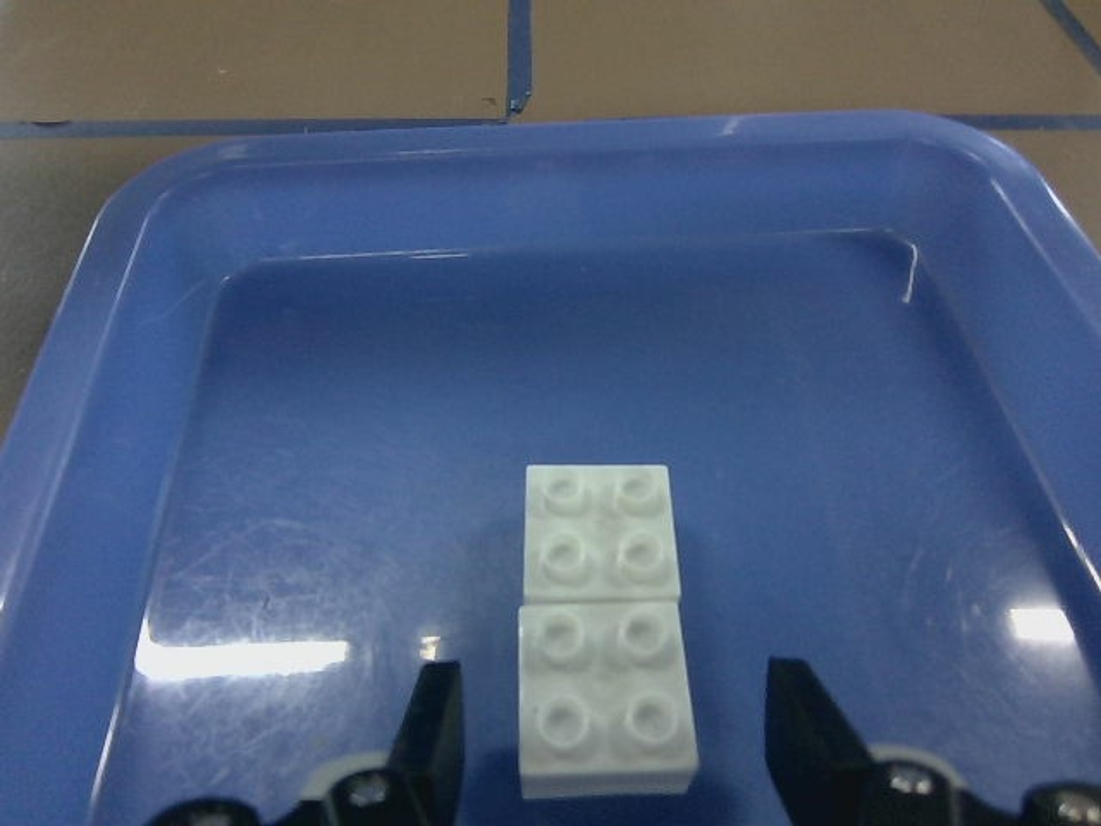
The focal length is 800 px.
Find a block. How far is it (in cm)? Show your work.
Location: (606, 704)
Endpoints: (604, 604), (609, 793)
Size in the image = sqrt((609 - 604)^2 + (793 - 604)^2) = 189 px
Physical size ≈ 3.4 cm
Distance = focal length * physical size / size in the image = 800 * 3.4 / 189 = 14.4 cm
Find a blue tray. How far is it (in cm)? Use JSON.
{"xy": [322, 339], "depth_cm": 23.1}
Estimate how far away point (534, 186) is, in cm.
24.3
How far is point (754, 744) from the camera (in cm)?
16.4
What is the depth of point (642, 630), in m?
0.157
